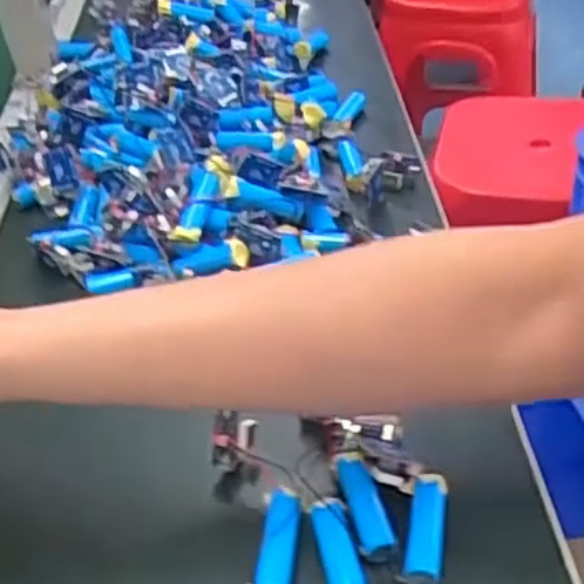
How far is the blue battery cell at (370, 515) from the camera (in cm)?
37.8
